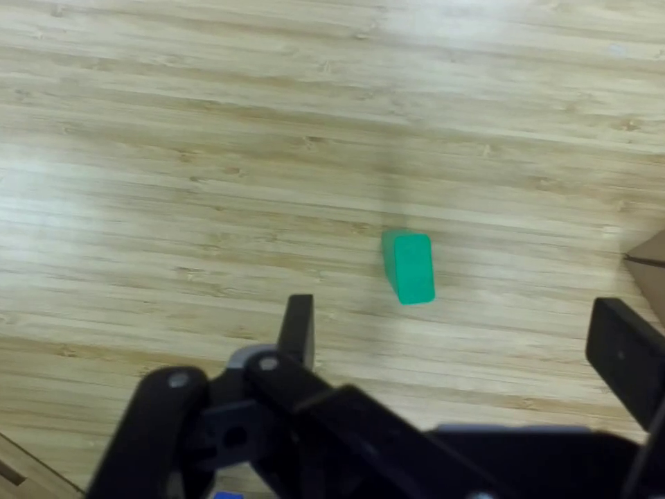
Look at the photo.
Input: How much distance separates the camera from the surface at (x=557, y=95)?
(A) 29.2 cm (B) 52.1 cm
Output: (A) 29.2 cm
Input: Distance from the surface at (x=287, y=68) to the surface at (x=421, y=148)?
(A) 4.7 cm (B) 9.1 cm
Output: (B) 9.1 cm
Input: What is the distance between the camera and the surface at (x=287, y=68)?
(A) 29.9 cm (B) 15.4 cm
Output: (A) 29.9 cm
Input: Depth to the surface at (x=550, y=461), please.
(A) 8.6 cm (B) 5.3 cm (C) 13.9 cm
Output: (A) 8.6 cm
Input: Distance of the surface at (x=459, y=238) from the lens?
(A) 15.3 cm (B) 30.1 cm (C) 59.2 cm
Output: (B) 30.1 cm
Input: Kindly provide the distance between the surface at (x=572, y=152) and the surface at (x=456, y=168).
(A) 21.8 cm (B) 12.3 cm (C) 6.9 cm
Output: (C) 6.9 cm
